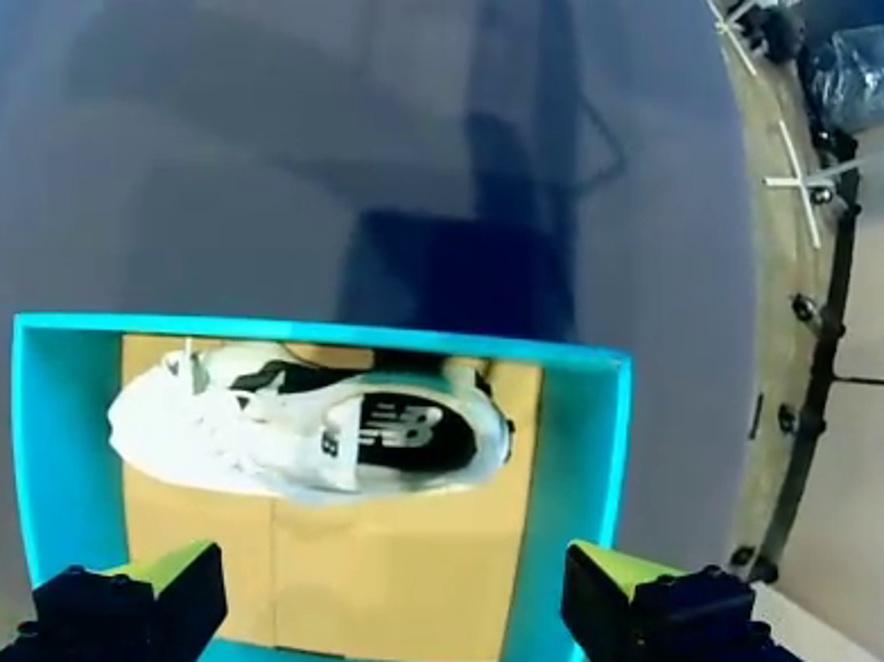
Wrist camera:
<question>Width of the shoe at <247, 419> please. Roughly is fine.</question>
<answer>3 inches</answer>
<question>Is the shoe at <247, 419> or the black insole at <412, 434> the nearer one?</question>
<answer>the shoe</answer>
